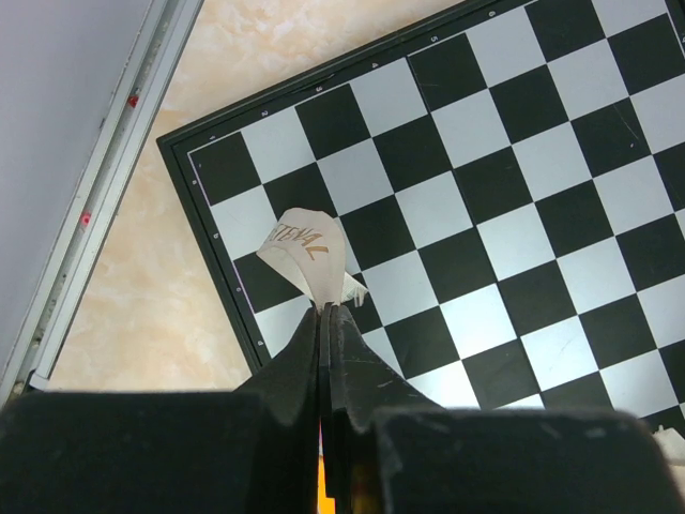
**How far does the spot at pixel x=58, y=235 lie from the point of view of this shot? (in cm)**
approximately 35.6 centimetres

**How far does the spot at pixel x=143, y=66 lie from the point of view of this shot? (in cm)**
approximately 32.6 centimetres

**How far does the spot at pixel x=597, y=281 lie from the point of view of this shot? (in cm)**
approximately 27.1 centimetres

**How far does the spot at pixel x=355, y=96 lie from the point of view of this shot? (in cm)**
approximately 27.1 centimetres

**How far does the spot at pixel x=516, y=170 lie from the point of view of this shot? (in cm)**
approximately 26.9 centimetres

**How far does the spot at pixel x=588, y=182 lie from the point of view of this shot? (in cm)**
approximately 26.7 centimetres

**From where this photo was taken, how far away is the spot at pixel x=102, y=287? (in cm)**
approximately 30.7 centimetres

